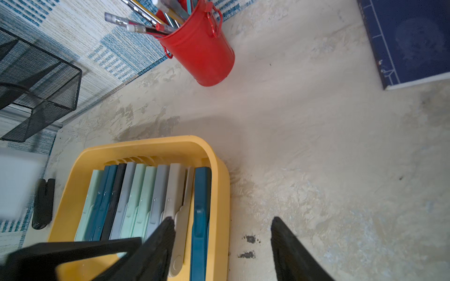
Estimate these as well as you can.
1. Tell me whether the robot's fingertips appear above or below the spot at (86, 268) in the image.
above
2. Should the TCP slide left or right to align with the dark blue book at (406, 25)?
right
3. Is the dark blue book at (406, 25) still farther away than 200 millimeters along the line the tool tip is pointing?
no
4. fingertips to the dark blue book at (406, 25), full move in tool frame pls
right by 213 millimeters; up by 116 millimeters; forward by 158 millimeters
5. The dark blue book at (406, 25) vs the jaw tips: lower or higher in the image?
higher
